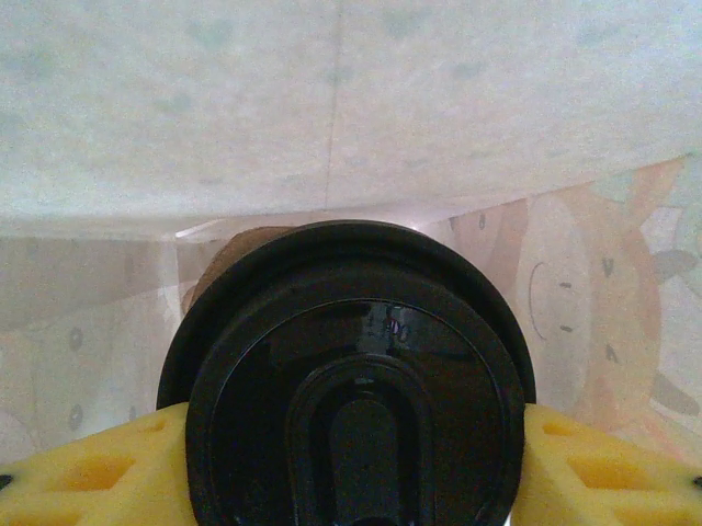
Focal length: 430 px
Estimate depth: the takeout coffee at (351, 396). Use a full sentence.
Measured from the camera, the takeout coffee at (351, 396) is 81 mm away.
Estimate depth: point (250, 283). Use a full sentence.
Measured from the camera, point (250, 283) is 91 mm away.
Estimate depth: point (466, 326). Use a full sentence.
Measured from the camera, point (466, 326) is 83 mm away.
